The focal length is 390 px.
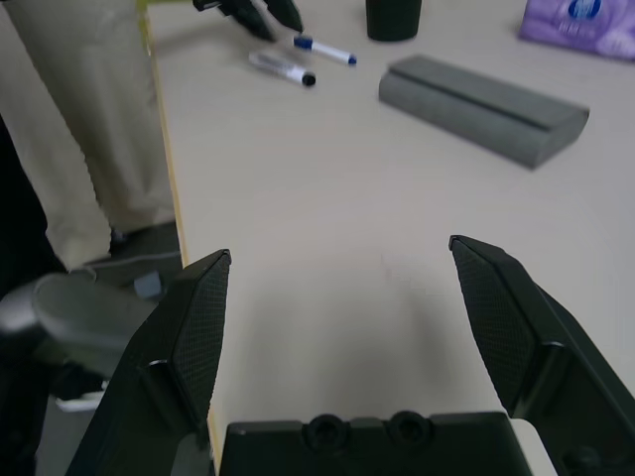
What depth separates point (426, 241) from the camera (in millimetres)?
224

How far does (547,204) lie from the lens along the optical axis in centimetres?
23.7

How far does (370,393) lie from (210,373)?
0.288ft

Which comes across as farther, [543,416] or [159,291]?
[159,291]

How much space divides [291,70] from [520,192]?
25.4 centimetres

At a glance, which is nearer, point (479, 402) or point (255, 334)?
point (479, 402)

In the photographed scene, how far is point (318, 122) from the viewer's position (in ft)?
1.074

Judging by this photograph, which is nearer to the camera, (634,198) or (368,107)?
(634,198)

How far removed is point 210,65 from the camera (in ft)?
1.439

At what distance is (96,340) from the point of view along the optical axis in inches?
14.54

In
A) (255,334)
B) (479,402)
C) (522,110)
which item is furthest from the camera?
(522,110)

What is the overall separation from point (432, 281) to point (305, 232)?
79mm

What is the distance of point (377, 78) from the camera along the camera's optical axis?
378 millimetres

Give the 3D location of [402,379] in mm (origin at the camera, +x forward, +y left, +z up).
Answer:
(169, -39, -61)

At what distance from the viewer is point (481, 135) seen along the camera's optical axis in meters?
0.281

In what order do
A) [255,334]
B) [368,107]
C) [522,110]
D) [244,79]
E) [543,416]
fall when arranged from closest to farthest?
[543,416] < [255,334] < [522,110] < [368,107] < [244,79]

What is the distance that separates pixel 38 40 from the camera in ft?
3.037

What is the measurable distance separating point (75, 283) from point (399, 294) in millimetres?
328

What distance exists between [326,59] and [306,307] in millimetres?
323

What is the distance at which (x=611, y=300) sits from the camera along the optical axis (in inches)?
7.35

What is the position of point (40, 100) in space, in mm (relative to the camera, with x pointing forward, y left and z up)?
(950, 670, 340)

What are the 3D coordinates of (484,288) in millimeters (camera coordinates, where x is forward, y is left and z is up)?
(103, -46, -13)

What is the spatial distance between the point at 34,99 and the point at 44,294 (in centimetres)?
82.7
